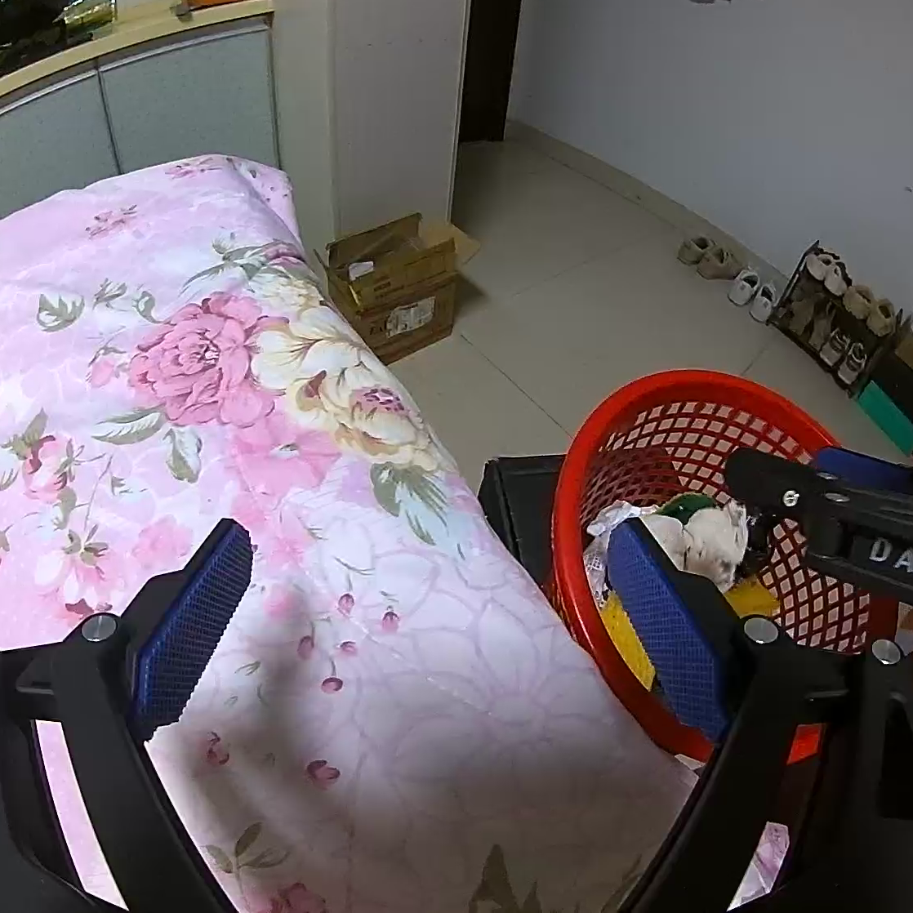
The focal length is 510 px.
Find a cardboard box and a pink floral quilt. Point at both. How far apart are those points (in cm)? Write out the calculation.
Cardboard box: at (392, 277), depth ≈ 100.8 cm
Pink floral quilt: at (28, 424), depth ≈ 17.6 cm
Difference across the image ≈ 27.6 cm
Depth difference = 100.8 - 17.6 = 83.2 cm
Total distance = √(difference across the image² + depth difference²) = √(27.6² + 83.2²) = 87.7 cm
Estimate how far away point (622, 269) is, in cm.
149.7
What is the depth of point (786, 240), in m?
1.41
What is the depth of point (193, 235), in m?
0.28
